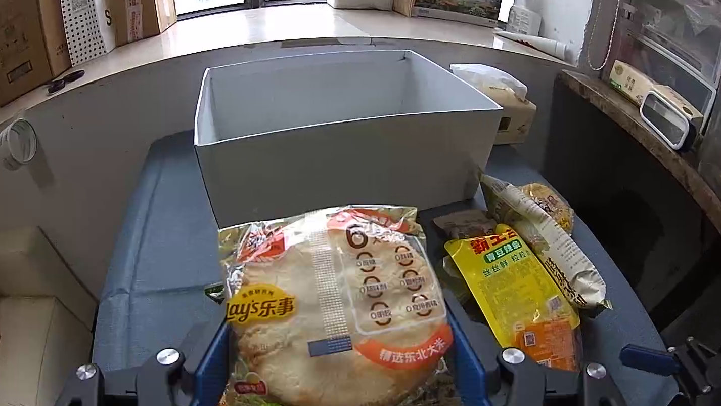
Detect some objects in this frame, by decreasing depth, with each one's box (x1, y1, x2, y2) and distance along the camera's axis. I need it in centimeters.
brown cardboard box: [481, 87, 537, 145]; 41.5 cm
beige snack bag: [520, 183, 574, 235]; 32.2 cm
white foam box: [195, 50, 502, 227]; 22.0 cm
yellow snack packet: [445, 224, 579, 347]; 21.8 cm
beige snack bag: [480, 174, 612, 313]; 20.5 cm

